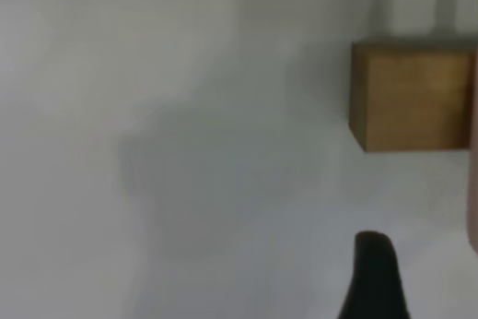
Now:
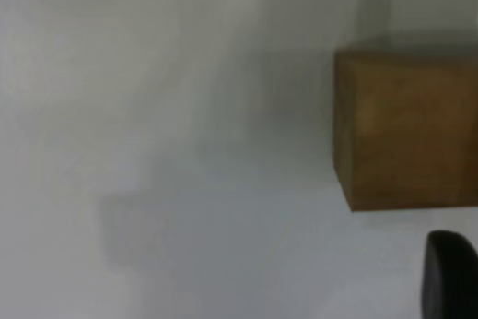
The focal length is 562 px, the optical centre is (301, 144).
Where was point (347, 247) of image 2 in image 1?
[358, 193]
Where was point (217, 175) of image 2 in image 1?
[262, 136]
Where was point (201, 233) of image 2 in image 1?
[248, 181]
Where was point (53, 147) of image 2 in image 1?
[143, 114]
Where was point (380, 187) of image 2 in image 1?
[385, 136]
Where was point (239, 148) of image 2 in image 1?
[279, 116]
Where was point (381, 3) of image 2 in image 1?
[385, 8]
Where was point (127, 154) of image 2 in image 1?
[196, 120]
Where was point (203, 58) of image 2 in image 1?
[254, 48]
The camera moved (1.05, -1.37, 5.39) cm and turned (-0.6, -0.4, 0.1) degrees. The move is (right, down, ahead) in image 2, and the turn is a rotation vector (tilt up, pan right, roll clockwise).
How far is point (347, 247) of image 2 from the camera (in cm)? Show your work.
In image 1: (358, 193)
Lens distortion: small
Corrected for the turn = (358, 193) rotated by (0.6, 0.4, -0.1) degrees = (362, 187)
Shift in y = 187 − 247 = -60 px
Pixels from centre = 187 − 144 = 43 px
Depth = (focal length × move down − pixels from centre × move ahead) ÷ shift = (562 × (-1.37) − 43 × 5.39) ÷ (-60) = (-769.94 − 231.77) ÷ (-60) = -1001.71 ÷ (-60) = 16.7 cm
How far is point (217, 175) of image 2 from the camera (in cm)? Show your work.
In image 1: (262, 136)
Lens distortion: small
Corrected for the turn = (262, 136) rotated by (0.6, 0.4, -0.1) degrees = (266, 130)
Shift in x = 266 − 217 = 49 px
Pixels from centre = 266 − 301 = -35 px
Depth = (focal length × move right − pixels from centre × move ahead) ÷ shift = (562 × 1.05 − (-35) × 5.39) ÷ 49 = (590.1 − (-188.65)) ÷ 49 = 778.75 ÷ 49 = 15.9 cm
